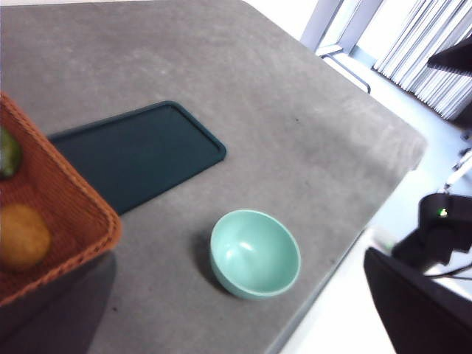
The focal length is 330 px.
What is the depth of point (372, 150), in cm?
78.3
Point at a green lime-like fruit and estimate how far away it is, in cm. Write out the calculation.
Position in the image: (10, 153)
Edge pixels: (11, 135), (11, 176)
Size in pixels = 176 - 135 = 41 px
Actual size ≈ 5.0 cm
Distance from the camera = focal length * actual size / size in pixels = 330 * 5.0 / 41 = 40.2 cm
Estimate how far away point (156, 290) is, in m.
0.398
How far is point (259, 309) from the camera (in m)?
0.430
